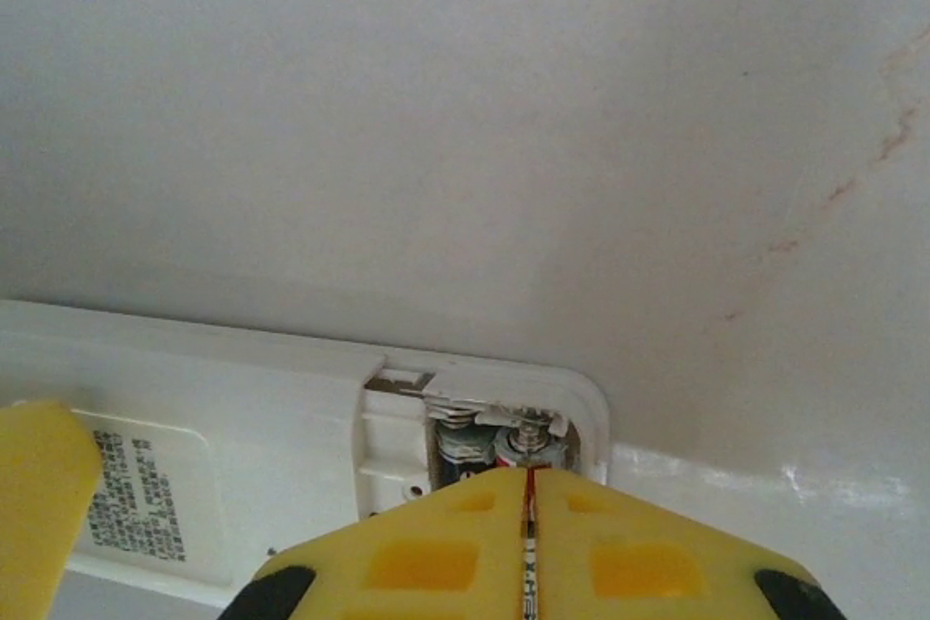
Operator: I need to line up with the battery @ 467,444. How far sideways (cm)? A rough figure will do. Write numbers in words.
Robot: Left one centimetre
